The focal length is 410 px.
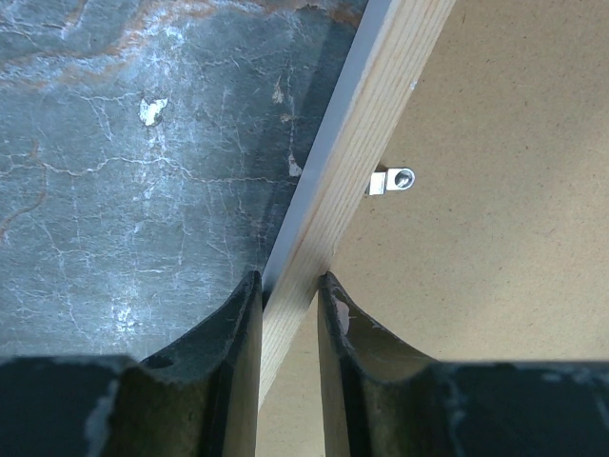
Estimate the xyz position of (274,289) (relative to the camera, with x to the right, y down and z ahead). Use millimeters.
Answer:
(-10, 21, 139)

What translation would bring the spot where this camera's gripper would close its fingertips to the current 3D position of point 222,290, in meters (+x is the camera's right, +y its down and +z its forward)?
(-0.027, 0.005, 0.013)

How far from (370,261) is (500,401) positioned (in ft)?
0.392

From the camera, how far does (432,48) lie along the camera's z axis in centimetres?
10.3

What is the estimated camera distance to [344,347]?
82mm

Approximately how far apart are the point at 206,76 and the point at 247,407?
0.090 meters

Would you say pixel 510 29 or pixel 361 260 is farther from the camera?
pixel 361 260

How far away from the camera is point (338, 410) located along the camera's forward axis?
0.277ft

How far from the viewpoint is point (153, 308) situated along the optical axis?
0.163 meters

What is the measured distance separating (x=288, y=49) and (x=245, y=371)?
87 mm

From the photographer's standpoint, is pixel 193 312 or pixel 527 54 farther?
pixel 193 312

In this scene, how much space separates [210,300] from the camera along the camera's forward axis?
0.164 metres

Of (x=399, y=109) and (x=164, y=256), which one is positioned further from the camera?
(x=164, y=256)

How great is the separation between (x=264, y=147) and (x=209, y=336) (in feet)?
0.217

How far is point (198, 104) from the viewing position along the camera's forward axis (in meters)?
0.122

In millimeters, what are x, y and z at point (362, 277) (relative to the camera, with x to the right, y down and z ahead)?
(21, 18, 155)

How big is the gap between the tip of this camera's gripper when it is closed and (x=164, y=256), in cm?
4.7

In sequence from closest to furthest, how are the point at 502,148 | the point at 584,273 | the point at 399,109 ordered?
the point at 399,109 < the point at 502,148 < the point at 584,273

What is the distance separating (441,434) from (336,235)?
95 millimetres

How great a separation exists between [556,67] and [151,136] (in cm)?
12.1

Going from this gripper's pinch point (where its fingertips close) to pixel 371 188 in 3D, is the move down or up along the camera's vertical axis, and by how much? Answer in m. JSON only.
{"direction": "up", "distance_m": 0.032}

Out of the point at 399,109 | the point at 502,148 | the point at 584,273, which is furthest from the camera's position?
the point at 584,273

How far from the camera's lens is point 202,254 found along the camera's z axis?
0.151 m

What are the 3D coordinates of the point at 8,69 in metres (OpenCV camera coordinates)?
(-0.082, -0.044, 0.111)

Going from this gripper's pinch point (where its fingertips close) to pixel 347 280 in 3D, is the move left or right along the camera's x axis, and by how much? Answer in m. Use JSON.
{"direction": "right", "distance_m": 0.021}

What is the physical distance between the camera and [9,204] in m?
0.133

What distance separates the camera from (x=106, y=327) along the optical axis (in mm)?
166
